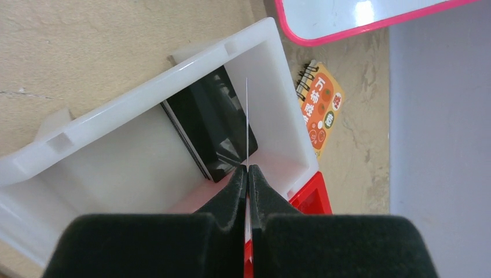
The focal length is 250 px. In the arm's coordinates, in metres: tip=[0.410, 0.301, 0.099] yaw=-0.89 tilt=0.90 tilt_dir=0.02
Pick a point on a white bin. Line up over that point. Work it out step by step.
White bin: pixel (106, 162)
Going straight down, the gripper lands at: (197, 147)
Error right in the picture ~ -0.062 m
Error up in the picture ~ -0.005 m
Picture right, in the arm's axes = (cos(yaw), sin(yaw)) = (cos(-0.89), sin(-0.89)) = (0.629, -0.777)
Picture up, in the arm's axes = (-sin(yaw), cos(yaw)) = (0.777, 0.629)
Move = error right * picture right + error up * picture up = -0.062 * (0.629, -0.777) + (-0.005) * (0.777, 0.629) = (-0.043, 0.045) m
New position = tip + move = (0.410, 0.301) + (-0.043, 0.045) = (0.367, 0.346) m
Length of the move = sqrt((-0.043)**2 + 0.045**2) = 0.062 m
Lined up already (within 0.02 m)? 0.062 >= 0.02, so no
